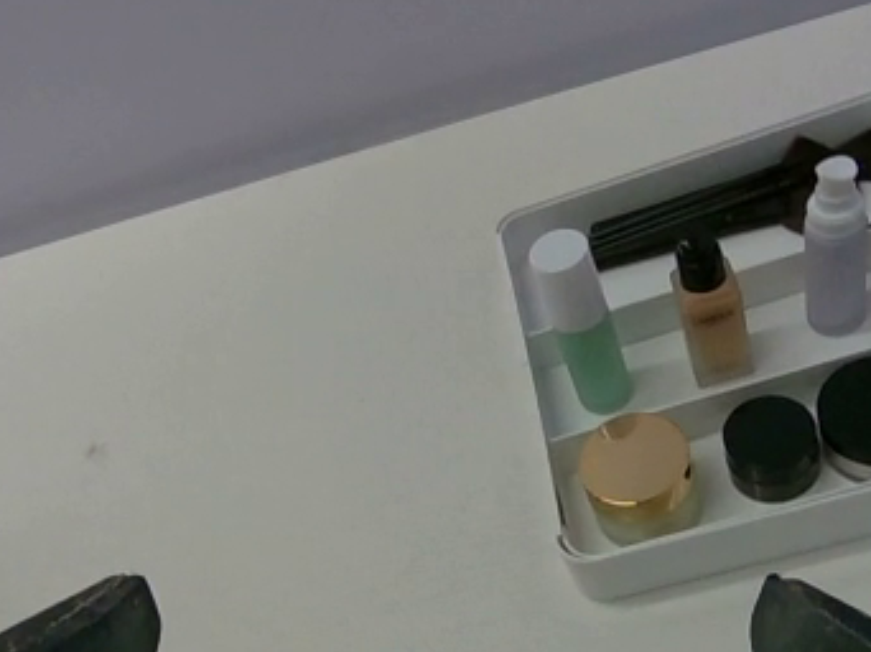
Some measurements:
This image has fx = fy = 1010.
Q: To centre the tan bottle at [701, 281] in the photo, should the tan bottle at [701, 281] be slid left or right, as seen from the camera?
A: left
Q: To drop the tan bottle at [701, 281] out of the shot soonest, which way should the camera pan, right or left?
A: left
